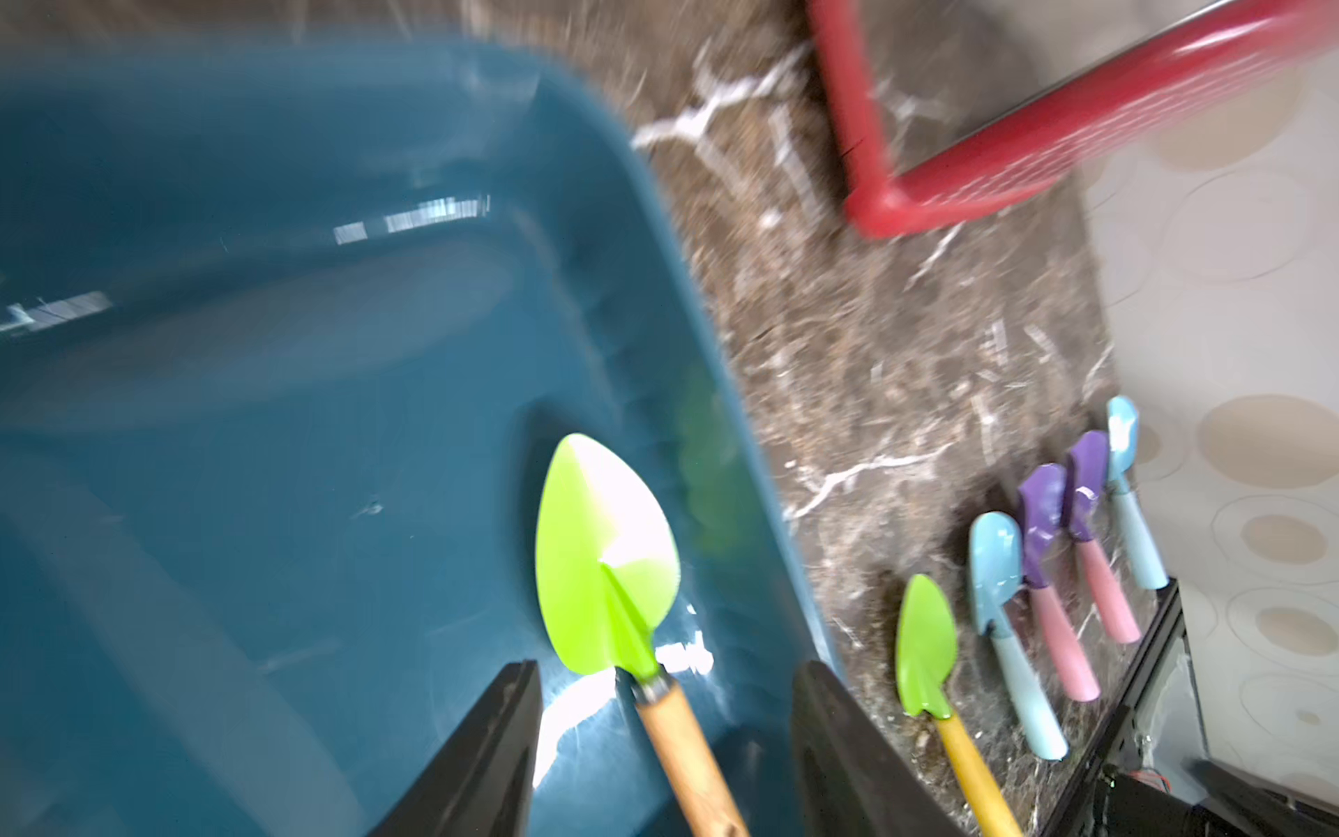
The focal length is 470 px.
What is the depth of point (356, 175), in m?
0.156
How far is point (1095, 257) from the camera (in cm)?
57.7
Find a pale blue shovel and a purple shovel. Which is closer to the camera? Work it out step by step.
Pale blue shovel: at (997, 542), depth ≈ 37.3 cm
Purple shovel: at (1090, 455), depth ≈ 44.9 cm
Compare the depths: 37.3 < 44.9
Closer to the camera: pale blue shovel
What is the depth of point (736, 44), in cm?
28.0
